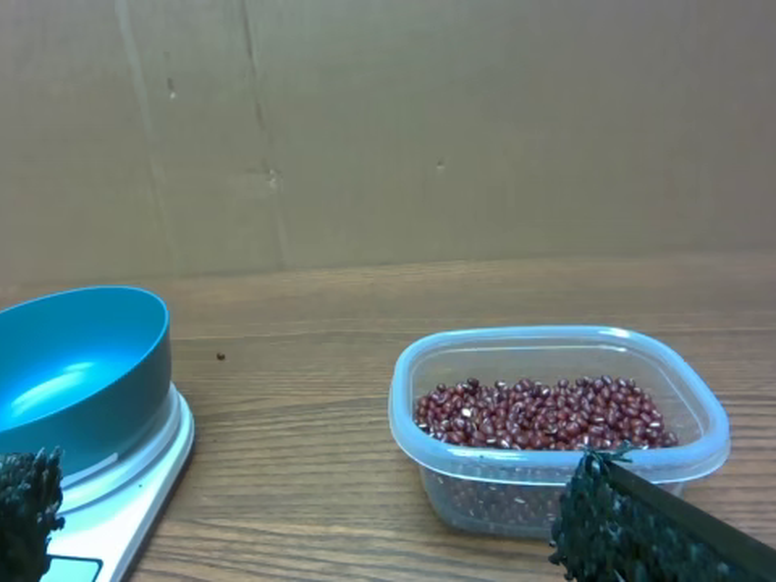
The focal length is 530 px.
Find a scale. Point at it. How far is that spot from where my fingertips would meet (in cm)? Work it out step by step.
Where the fingertips would meet: at (316, 481), depth ≈ 9.5 cm
Scale: at (115, 493), depth ≈ 31.2 cm
Ahead = object depth - fingertip depth = 31.2 - 9.5 = 21.7 cm
Right of the fingertips ≈ -12.0 cm
Down from the fingertips ≈ 8.8 cm
Distance = √(ahead² + right² + down²) = √(21.7² + (-12.0)² + 8.8²) = 26.3 cm
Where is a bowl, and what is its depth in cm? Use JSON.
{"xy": [47, 379], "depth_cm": 39.6}
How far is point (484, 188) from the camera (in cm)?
57.1
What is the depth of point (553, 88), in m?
0.518
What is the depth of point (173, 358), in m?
0.493
